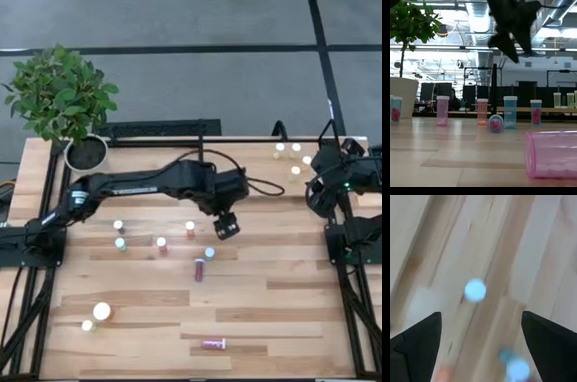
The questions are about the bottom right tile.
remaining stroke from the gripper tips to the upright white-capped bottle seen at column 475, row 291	95 millimeters.
